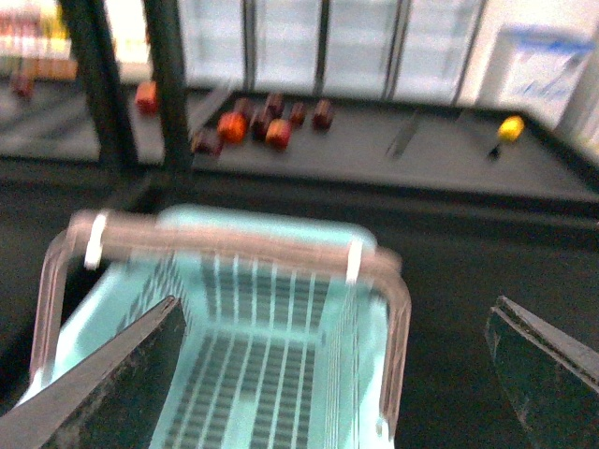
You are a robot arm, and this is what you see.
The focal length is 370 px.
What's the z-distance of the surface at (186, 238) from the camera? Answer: 0.294 metres
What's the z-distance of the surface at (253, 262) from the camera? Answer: 0.291 metres
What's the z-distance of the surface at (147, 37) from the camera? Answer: 0.679 metres
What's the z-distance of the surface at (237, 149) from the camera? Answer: 1.183 metres
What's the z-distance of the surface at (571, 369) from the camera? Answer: 0.073 metres
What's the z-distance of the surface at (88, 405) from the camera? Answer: 0.064 metres
